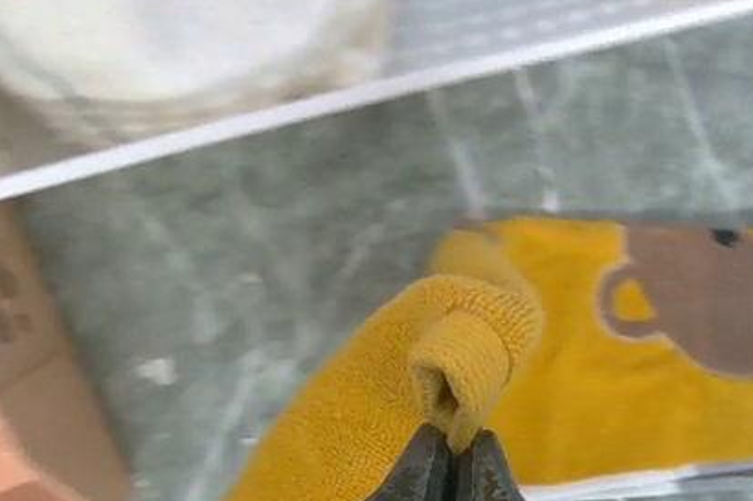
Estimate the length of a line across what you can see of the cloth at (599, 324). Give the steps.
Real size ≈ 12.1 cm
Opposite edges: (579, 221), (629, 476)
Size in the image = sqrt((629 - 579)^2 + (476 - 221)^2) = 260 px
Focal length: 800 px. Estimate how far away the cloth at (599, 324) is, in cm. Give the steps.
Distance from the camera = focal length * real size / size in the image = 800 * 12.1 / 260 = 37.2 cm
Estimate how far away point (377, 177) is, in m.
0.333
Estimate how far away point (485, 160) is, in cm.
34.2
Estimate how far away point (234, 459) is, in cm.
33.9
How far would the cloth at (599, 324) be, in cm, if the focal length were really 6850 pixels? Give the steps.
Distance from the camera = focal length * real size / size in the image = 6850 * 12.1 / 260 = 318.8 cm
